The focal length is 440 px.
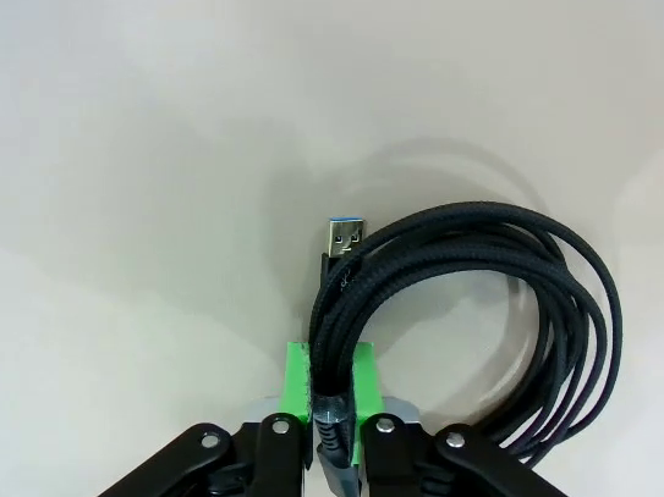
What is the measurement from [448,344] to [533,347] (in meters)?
0.041

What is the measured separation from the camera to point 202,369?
16.7cm

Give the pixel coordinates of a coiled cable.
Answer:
(498, 315)

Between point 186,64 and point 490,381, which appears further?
point 490,381

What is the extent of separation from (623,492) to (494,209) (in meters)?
0.243

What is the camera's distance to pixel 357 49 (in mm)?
137

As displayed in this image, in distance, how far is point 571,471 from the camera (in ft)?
0.674

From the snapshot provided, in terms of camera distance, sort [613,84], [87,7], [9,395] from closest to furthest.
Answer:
[87,7]
[613,84]
[9,395]

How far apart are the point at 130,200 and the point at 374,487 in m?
0.123

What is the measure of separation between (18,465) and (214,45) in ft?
0.776

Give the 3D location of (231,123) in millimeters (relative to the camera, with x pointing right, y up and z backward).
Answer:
(-33, 42, -141)

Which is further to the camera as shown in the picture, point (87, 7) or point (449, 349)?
point (449, 349)

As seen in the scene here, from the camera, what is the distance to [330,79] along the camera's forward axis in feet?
0.457

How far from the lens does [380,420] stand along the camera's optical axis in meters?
0.106

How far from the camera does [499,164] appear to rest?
0.151m

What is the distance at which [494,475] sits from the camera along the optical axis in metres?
0.085

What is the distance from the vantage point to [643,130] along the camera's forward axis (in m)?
0.150

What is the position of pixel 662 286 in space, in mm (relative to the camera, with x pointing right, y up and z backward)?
(162, -17, -173)
